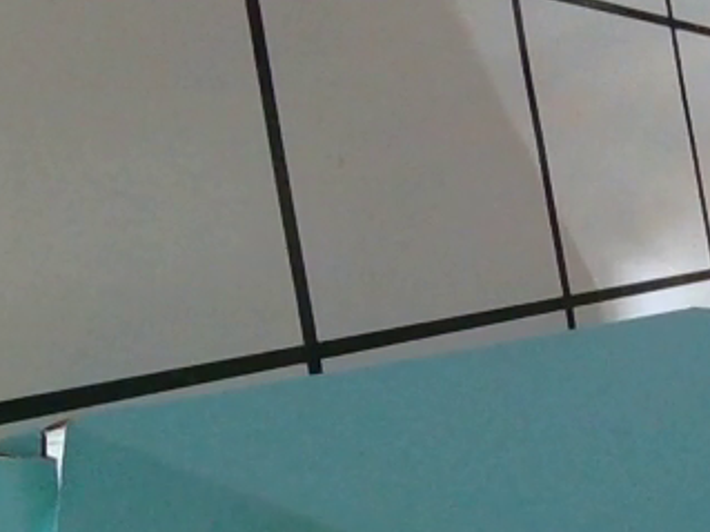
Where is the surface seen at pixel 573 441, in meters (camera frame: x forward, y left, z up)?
(0.125, -0.032, -0.026)

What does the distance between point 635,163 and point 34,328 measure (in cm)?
21.7

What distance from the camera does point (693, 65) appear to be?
13.59 inches

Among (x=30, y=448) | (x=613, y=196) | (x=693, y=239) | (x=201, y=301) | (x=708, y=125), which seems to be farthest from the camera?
(x=708, y=125)

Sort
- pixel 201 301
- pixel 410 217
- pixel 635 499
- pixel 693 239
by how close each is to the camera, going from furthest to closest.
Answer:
1. pixel 693 239
2. pixel 410 217
3. pixel 201 301
4. pixel 635 499

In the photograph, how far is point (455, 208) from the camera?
241 mm

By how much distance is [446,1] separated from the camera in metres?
0.251

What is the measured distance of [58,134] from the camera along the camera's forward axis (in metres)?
0.173

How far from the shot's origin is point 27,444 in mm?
160

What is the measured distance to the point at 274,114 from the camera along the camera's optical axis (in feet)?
0.677

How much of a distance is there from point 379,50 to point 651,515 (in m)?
0.162

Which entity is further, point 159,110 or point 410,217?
point 410,217

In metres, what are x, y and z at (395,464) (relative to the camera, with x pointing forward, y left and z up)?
(0.115, -0.005, -0.026)

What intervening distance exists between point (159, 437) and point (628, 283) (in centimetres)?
20.4

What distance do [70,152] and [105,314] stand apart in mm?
31

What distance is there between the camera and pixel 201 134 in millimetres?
193

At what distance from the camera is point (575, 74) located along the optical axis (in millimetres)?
289

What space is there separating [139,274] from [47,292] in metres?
0.018

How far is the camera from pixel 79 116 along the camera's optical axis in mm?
176

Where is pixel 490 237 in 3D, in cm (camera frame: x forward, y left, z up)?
(24.9, -3.9, 0.8)

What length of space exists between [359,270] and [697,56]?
0.692 feet

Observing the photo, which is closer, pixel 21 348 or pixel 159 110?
pixel 21 348

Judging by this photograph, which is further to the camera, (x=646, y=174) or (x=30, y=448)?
(x=646, y=174)
